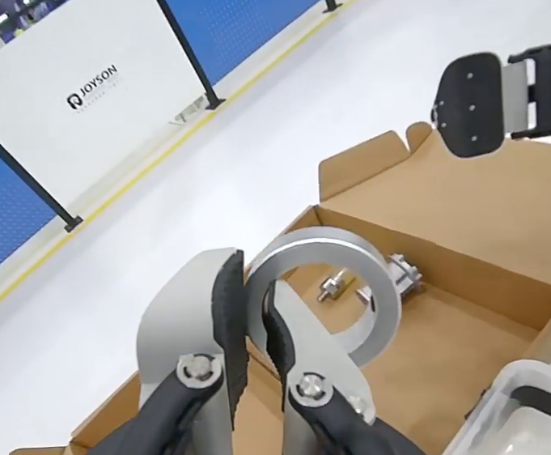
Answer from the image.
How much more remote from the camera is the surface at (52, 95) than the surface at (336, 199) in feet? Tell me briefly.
About 6.3 ft further away.
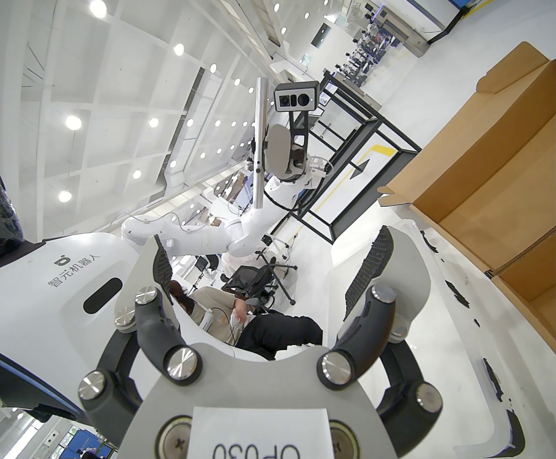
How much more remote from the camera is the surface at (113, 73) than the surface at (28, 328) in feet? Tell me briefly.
About 8.6 ft further away.
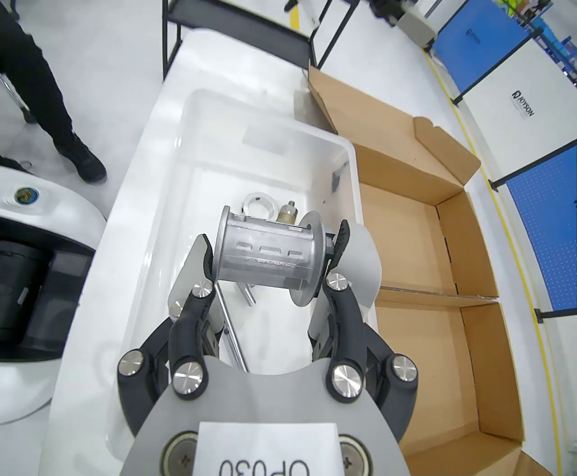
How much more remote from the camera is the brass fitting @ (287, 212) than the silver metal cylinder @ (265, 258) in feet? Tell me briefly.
About 0.6 ft further away.
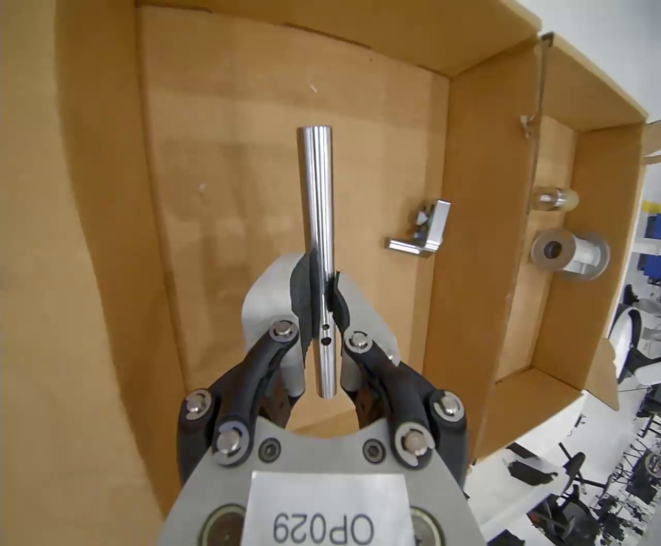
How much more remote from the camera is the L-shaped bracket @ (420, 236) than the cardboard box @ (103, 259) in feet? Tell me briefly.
About 0.4 ft further away.
